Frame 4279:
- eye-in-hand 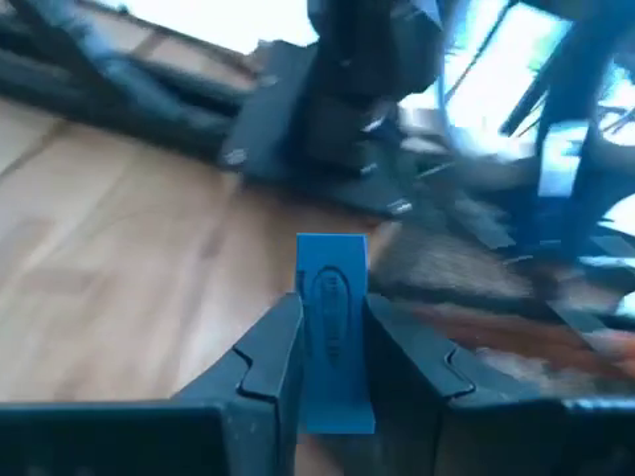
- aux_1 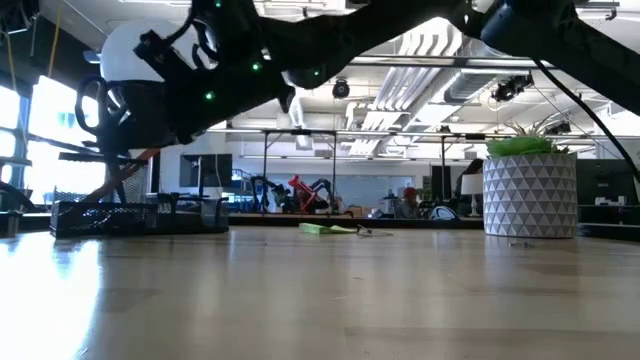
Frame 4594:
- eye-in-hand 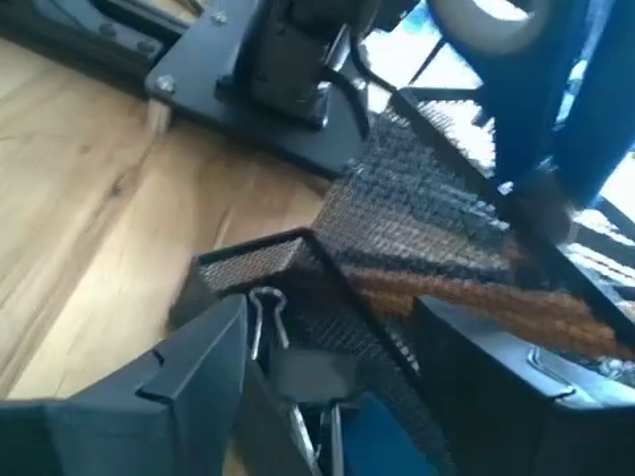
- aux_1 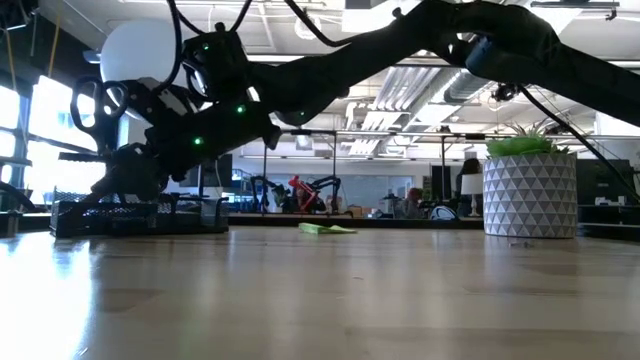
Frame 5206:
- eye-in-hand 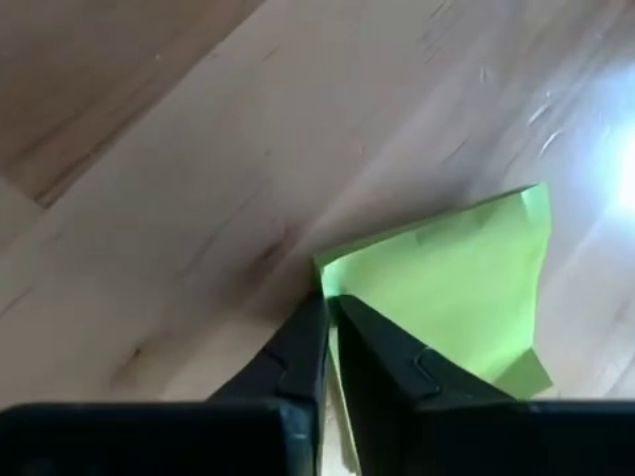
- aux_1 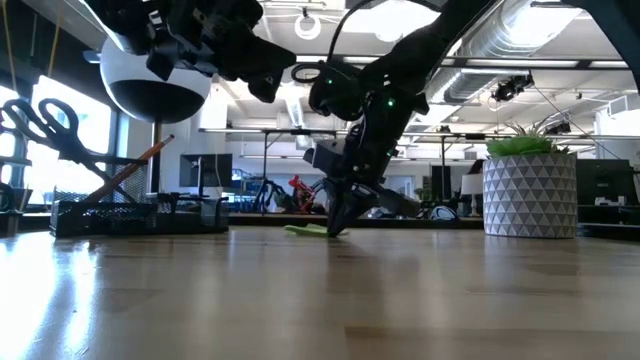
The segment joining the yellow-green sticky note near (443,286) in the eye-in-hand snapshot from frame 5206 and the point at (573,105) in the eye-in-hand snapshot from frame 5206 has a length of eight centimetres.
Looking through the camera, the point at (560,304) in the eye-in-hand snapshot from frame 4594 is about eleven centimetres away.
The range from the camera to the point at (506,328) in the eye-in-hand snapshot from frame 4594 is twelve centimetres.
